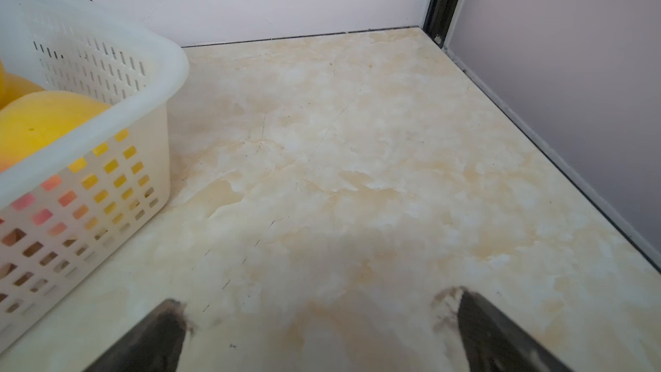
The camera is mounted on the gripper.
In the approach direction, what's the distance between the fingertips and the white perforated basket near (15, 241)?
About 3.0 centimetres
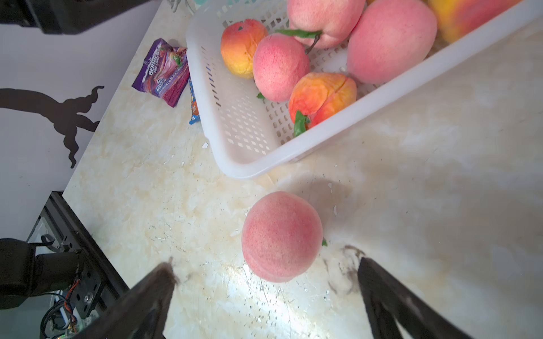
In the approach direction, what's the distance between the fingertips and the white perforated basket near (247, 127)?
About 18.0 centimetres
